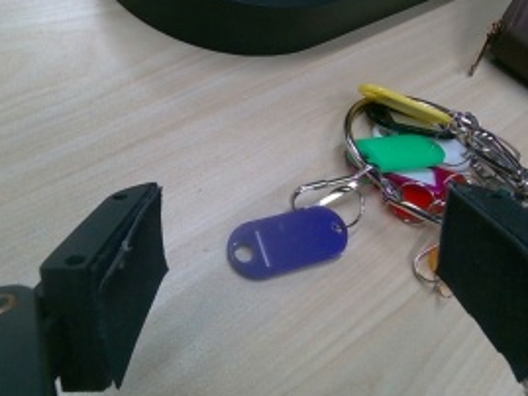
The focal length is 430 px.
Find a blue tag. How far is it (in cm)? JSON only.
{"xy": [293, 240], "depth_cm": 15.9}
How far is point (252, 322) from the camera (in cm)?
14.5
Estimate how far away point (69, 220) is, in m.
0.147
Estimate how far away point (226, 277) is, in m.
0.150
